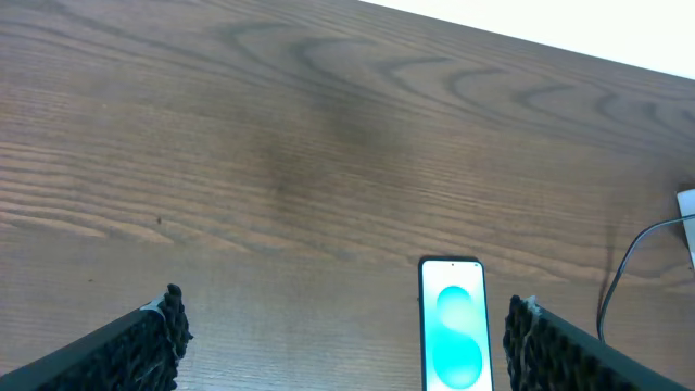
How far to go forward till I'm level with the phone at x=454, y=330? around 20.1 cm
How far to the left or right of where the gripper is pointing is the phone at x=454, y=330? 11.0 cm right
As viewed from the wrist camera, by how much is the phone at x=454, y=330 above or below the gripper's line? 21.9 cm down
